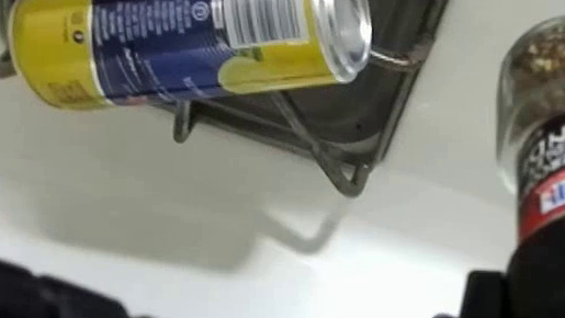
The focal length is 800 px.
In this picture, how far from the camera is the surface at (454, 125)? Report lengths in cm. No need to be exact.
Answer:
approx. 46 centimeters
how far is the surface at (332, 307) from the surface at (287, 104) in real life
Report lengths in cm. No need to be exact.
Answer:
approx. 19 centimeters
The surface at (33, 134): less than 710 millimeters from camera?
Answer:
yes
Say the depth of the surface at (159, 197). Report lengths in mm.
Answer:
approx. 546 millimeters
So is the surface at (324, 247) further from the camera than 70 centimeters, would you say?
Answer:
no
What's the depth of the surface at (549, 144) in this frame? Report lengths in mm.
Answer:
approx. 169 millimeters
